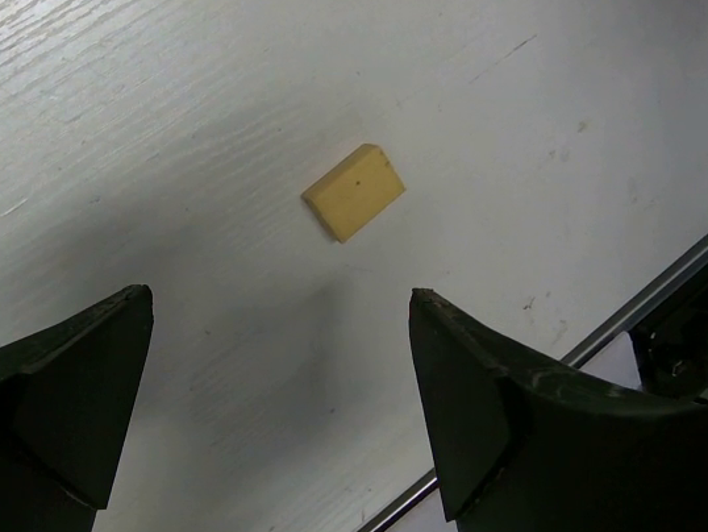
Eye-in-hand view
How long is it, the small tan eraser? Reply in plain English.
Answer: The estimate for the length of the small tan eraser is 1.3 inches.
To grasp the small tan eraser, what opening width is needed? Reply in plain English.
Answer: The small tan eraser is roughly 0.9 inches across.
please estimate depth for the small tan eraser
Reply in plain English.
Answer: The small tan eraser has a depth from the camera of 7.4 inches.
